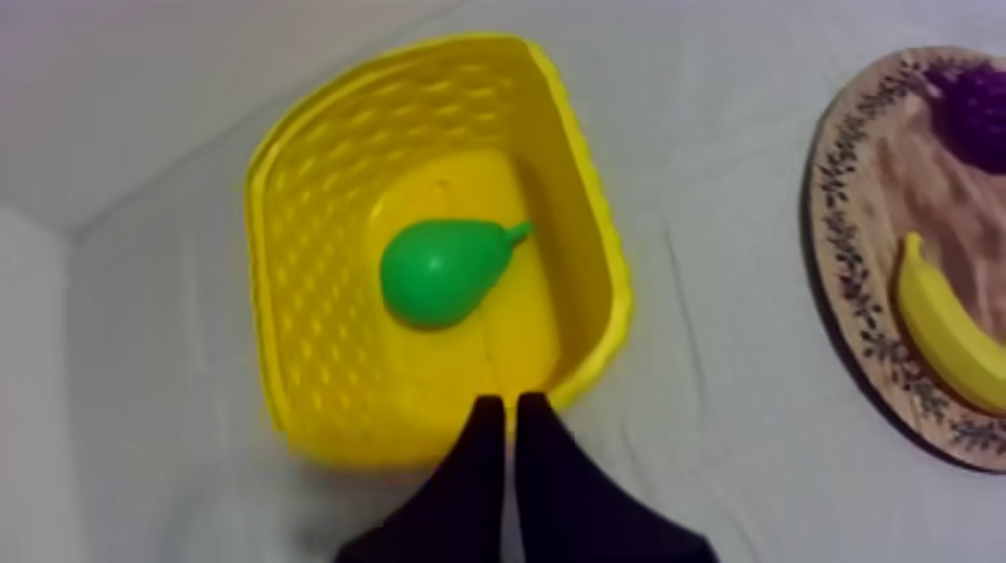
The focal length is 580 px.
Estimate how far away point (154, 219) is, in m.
0.500
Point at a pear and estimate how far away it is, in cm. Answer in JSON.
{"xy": [445, 261], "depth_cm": 34.2}
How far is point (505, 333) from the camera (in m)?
0.377
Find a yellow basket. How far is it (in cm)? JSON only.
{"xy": [434, 135], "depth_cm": 40.0}
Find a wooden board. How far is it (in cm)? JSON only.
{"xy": [892, 186], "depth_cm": 33.4}
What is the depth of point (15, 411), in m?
0.394
